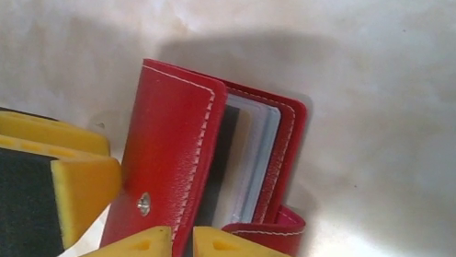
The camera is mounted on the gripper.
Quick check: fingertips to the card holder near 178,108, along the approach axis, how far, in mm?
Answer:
~48 mm
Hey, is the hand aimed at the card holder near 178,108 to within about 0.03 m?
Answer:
yep
